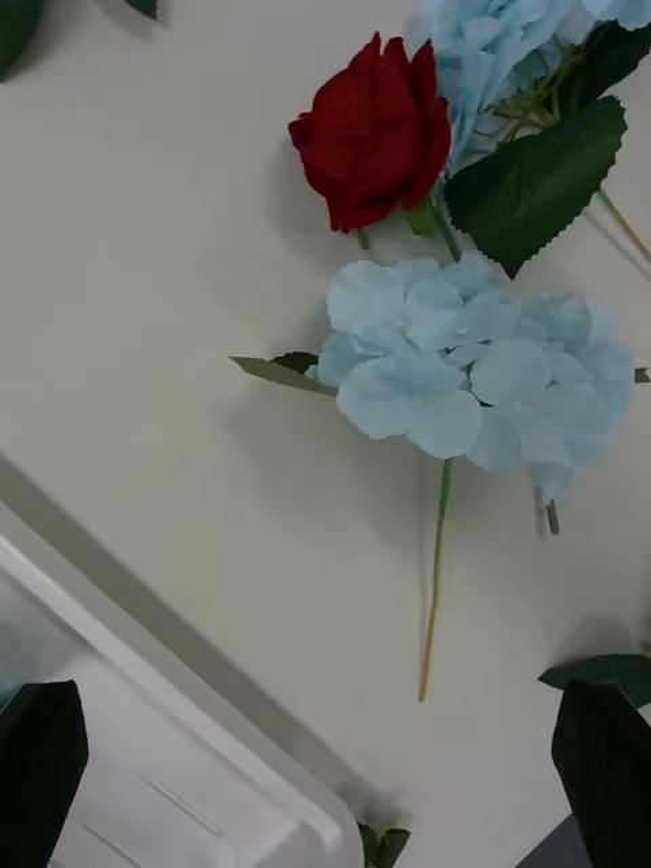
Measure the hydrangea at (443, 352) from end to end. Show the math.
True span: about 15.6 cm
Edges: (327, 309), (621, 419)
Span in pixels = sqrt((621 - 327)^2 + (419 - 309)^2) = 314 px
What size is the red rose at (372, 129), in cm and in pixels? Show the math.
True span: about 7.5 cm
Edges: (301, 157), (445, 101)
Span in pixels = sqrt((445 - 301)^2 + (157 - 101)^2) = 155 px
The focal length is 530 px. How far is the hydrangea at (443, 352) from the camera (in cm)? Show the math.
Distance = focal length * true span / span in pixels = 530 * 15.6 / 314 = 26.3 cm
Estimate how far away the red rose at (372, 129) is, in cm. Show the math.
Distance = focal length * true span / span in pixels = 530 * 7.5 / 155 = 25.6 cm
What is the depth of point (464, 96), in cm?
25.6
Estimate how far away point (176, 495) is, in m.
0.323
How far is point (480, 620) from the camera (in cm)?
36.5
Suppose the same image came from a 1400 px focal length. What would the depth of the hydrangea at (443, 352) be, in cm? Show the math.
Distance = focal length * true span / span in pixels = 1400 * 15.6 / 314 = 69.6 cm
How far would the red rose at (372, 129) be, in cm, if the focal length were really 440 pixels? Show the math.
Distance = focal length * true span / span in pixels = 440 * 7.5 / 155 = 21.3 cm
